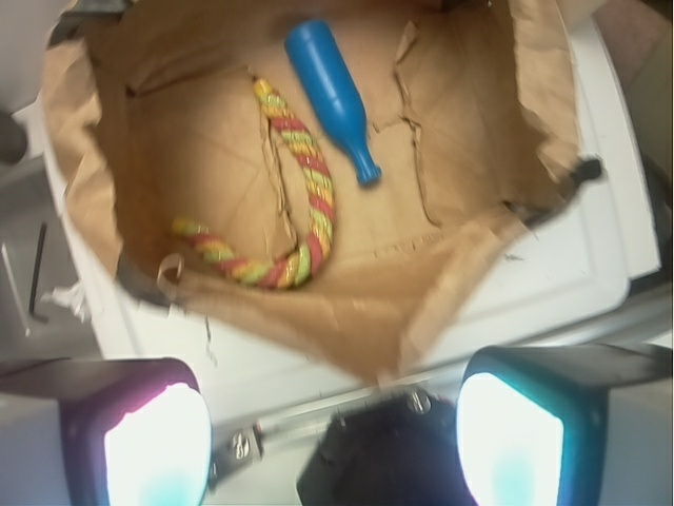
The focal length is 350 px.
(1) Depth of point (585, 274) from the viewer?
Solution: 25.5 centimeters.
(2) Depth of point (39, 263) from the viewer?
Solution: 27.6 centimeters.
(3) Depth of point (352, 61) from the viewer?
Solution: 25.3 centimeters.
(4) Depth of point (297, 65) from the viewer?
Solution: 23.5 centimeters.
